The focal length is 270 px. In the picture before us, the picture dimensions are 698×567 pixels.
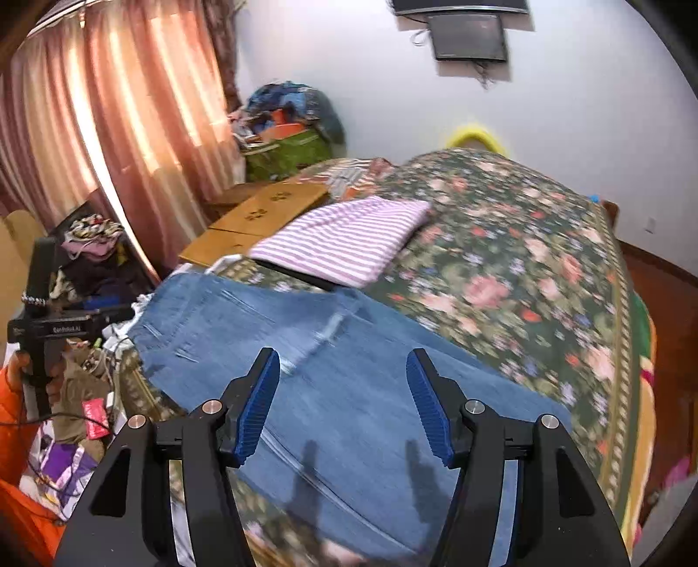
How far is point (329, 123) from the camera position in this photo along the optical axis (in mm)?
1559

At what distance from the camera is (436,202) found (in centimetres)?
60.6

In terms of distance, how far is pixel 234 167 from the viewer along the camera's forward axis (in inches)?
64.85

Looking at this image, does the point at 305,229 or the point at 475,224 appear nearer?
the point at 475,224

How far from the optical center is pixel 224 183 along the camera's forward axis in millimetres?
1634

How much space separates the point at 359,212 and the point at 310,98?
137.7 cm

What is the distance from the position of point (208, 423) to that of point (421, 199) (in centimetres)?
66.4

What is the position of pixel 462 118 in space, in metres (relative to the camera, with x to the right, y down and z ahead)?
(0.686, -0.970, 1.191)

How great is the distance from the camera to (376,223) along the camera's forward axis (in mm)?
494

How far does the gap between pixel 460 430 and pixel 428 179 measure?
28.73 inches

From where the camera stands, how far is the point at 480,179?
0.60m

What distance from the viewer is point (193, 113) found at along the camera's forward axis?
134.1cm

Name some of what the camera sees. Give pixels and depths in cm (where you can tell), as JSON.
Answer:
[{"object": "folded blue jeans", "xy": [349, 374]}, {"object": "floral bedspread", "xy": [501, 261], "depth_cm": 36.1}, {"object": "striped pink garment", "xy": [344, 235], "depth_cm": 48.9}]

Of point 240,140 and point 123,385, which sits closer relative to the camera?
point 123,385

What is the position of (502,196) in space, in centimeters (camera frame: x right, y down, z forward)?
(38.4, -22.1, 53.2)

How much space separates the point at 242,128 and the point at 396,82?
1120mm

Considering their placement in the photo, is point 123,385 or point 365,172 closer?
point 123,385

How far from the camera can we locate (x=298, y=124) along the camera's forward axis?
151.7 cm
